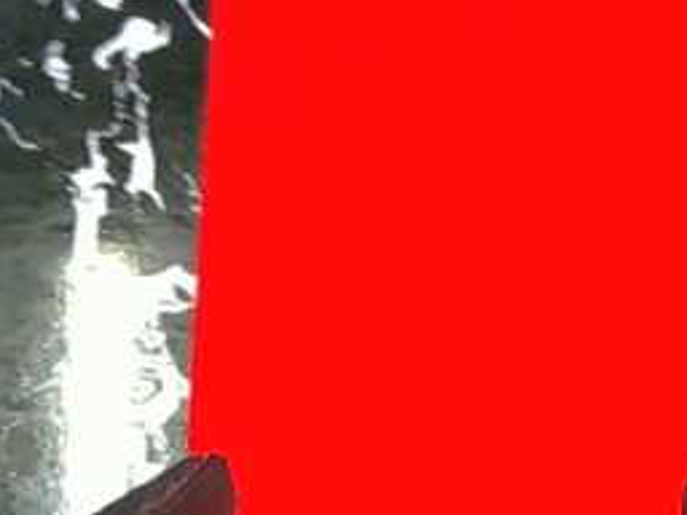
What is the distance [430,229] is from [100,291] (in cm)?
10.4

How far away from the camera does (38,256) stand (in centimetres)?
33.5

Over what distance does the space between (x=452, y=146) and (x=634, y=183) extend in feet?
0.201

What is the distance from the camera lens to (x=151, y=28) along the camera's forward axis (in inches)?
13.20

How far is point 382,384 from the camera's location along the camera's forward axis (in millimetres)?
337

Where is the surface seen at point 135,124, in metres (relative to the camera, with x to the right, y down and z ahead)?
(-0.063, -0.040, 0.335)

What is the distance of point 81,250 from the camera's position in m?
0.335

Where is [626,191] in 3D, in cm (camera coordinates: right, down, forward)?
(9.3, -2.2, 33.8)

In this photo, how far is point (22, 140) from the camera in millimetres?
334

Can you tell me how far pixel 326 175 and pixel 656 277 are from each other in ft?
0.370

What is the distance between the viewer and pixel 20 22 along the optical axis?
0.334 m

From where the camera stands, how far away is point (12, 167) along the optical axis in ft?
1.096

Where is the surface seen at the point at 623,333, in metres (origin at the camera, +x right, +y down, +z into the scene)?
(0.093, 0.025, 0.338)

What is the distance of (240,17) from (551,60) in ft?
0.323

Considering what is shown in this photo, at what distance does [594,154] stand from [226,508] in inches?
8.96

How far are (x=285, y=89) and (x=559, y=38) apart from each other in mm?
89

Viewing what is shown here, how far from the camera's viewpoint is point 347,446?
337mm

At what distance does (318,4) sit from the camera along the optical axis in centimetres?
33.6
